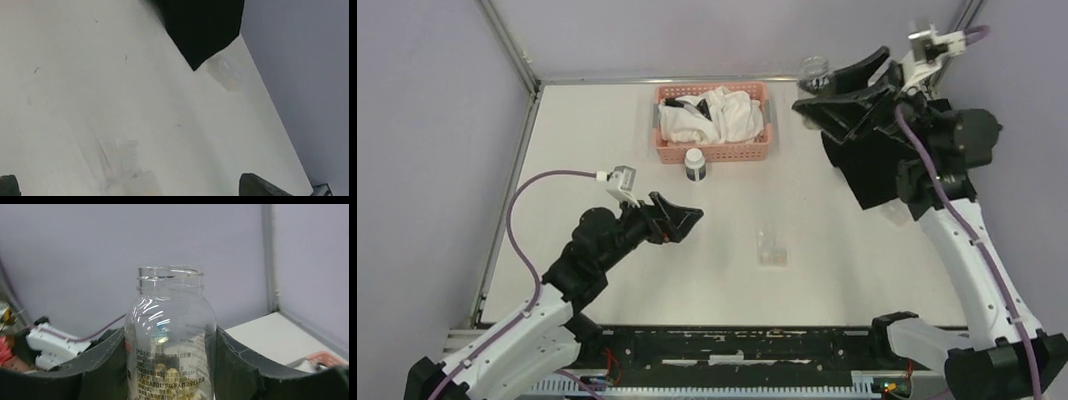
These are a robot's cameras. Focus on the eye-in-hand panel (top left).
**Question:** What's the left-right separation from the fingertips to the container at x=132, y=188 (centimetres)? Reply in plain English.
**Answer:** The arm's lateral step to align the jaws with the container at x=132, y=188 is 0.3 cm to the right.

**Question:** How far forward is the container at x=132, y=188, measured from the fingertips along where the gripper points (centimetres)? Reply in plain English.
**Answer:** Ignoring sideways offset, the container at x=132, y=188 is ahead of the fingertips along the gripper's axis by 12.4 cm.

